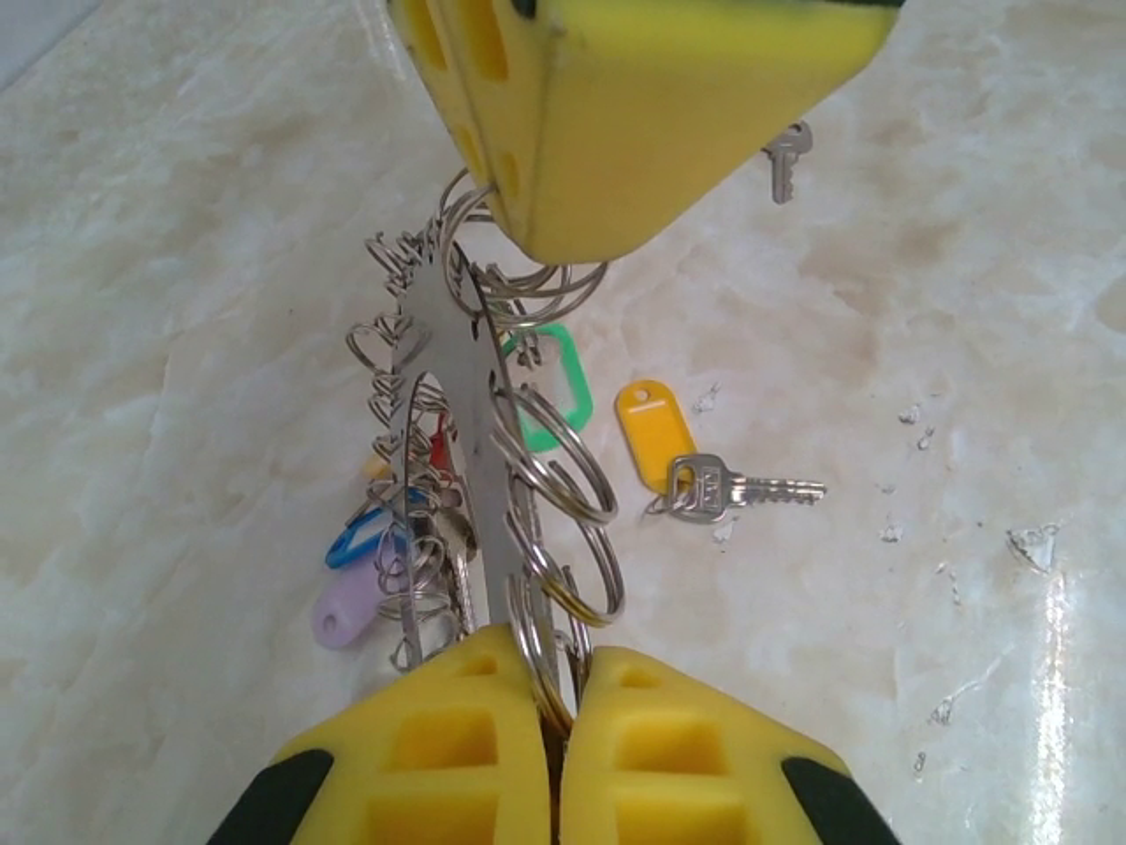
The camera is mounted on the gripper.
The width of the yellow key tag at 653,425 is 2.1cm.
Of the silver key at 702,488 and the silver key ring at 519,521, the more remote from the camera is the silver key.
